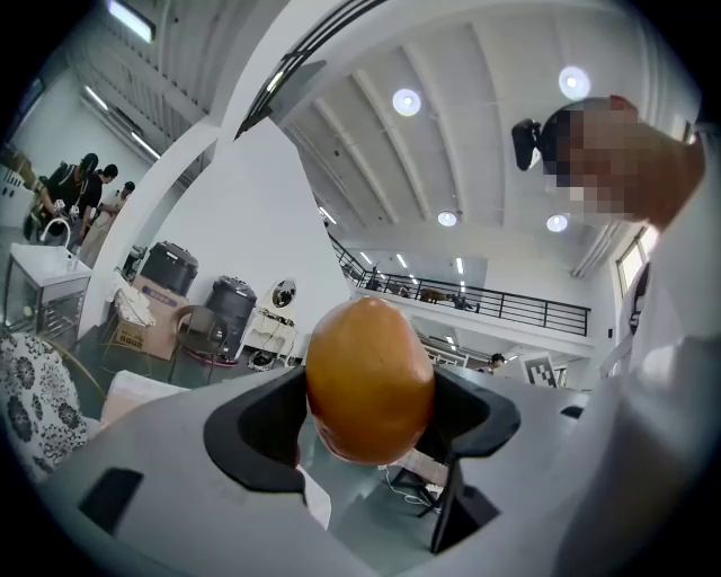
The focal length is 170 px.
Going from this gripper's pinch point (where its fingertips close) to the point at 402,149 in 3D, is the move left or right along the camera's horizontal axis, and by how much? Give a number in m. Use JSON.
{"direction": "right", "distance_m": 1.152}

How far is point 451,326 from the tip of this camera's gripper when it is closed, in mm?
5235

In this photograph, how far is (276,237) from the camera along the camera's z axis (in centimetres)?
267.7

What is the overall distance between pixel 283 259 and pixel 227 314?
1.457m

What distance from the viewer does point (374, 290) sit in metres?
7.159

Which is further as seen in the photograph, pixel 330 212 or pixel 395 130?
pixel 330 212

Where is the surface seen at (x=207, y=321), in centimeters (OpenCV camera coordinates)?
(-163.1, 37.0, 139.9)

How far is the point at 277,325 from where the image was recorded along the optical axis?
2.566 meters

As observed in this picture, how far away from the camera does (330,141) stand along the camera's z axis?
462.3cm

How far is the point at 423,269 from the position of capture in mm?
8716

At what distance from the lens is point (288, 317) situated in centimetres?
311.0

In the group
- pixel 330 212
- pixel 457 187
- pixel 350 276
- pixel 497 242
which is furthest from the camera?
pixel 330 212

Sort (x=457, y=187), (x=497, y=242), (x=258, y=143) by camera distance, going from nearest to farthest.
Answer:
(x=258, y=143), (x=457, y=187), (x=497, y=242)

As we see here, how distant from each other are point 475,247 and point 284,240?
622.3cm

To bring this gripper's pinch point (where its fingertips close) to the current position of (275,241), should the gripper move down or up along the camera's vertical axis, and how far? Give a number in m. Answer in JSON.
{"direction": "up", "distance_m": 0.820}

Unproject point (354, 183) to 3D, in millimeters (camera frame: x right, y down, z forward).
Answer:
(-369, -4106, 6146)

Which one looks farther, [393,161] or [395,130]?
[393,161]

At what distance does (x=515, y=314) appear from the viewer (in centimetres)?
393.0

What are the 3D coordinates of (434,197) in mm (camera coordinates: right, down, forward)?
(2530, -3184, 5450)

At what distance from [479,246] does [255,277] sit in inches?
269.90

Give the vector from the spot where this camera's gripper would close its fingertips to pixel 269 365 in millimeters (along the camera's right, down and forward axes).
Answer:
(-1473, 1187, 2217)

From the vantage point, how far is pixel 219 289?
5.362ft

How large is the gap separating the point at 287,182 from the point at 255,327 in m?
2.492

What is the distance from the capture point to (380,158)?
4807 millimetres

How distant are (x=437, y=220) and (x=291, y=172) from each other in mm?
5866

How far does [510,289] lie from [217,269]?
7.492 metres
